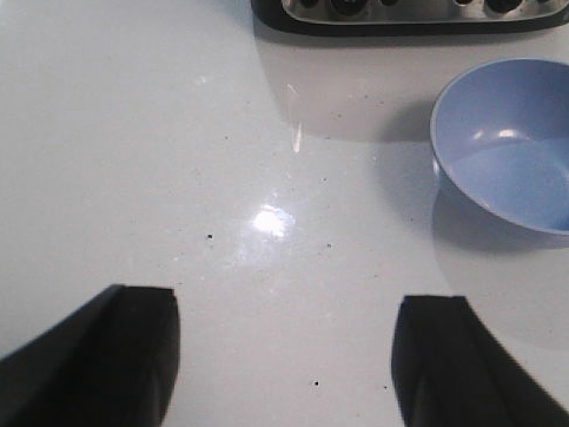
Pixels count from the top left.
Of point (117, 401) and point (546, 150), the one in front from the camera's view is point (117, 401).
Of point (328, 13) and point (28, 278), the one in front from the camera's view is point (28, 278).
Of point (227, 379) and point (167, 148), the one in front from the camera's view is point (227, 379).
